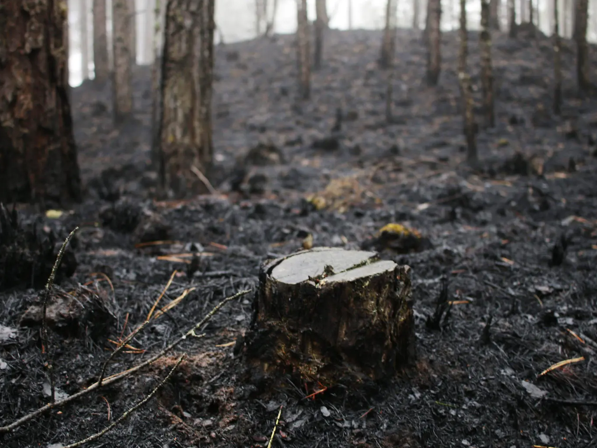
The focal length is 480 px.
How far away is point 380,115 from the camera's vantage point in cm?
1280

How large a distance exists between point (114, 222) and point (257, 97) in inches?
418

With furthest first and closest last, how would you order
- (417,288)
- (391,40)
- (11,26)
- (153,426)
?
(391,40) → (11,26) → (417,288) → (153,426)

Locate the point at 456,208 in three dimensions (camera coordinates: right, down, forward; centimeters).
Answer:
(202, -19, 608)

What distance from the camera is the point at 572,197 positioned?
6331 mm

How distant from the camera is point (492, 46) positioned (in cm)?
1623

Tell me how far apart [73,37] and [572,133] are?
3863 cm

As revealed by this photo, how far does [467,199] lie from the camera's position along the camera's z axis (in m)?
6.10

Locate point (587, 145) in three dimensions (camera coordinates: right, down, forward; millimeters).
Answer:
(5610, -1530, 9255)

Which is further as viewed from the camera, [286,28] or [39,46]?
[286,28]

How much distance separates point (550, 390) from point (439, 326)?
65cm

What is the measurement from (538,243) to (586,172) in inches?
141

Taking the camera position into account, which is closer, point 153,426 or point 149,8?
point 153,426

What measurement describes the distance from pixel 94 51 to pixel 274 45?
21.6 feet

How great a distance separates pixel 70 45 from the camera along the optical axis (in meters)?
30.5

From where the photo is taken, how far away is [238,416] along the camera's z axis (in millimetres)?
2161

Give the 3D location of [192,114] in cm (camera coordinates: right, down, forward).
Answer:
(-145, -149, 658)

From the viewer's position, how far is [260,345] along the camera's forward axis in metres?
2.33

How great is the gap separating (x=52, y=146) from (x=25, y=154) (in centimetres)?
30

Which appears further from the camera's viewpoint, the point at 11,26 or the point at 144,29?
the point at 144,29

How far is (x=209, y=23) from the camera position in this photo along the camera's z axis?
716 cm

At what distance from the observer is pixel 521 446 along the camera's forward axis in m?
2.16

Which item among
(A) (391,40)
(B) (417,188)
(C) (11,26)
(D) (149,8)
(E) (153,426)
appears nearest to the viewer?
(E) (153,426)
